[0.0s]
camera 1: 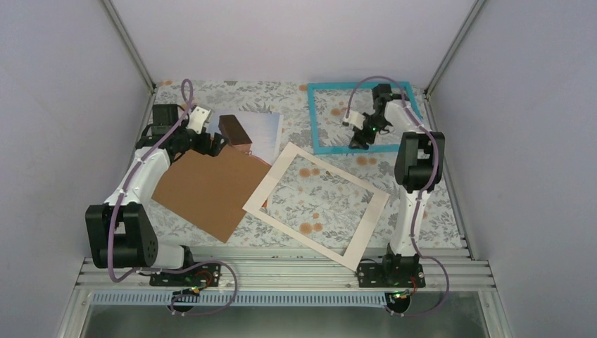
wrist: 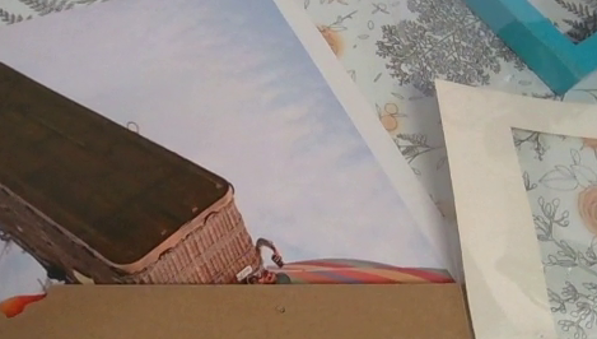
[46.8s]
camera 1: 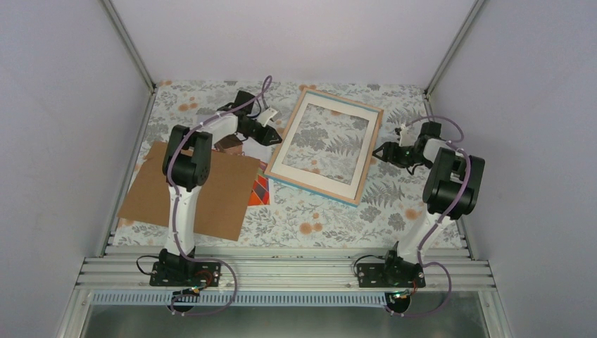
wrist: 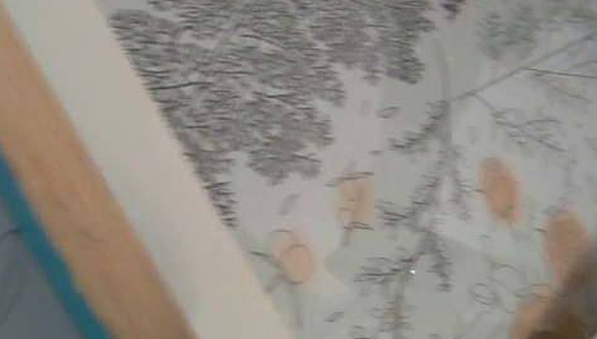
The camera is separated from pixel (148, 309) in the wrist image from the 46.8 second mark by 4.4 inches.
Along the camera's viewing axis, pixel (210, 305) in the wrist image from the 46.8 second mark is 4.9 inches out.
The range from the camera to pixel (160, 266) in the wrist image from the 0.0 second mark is 10.6 inches.
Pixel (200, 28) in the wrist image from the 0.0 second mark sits 13.5 inches from the camera.
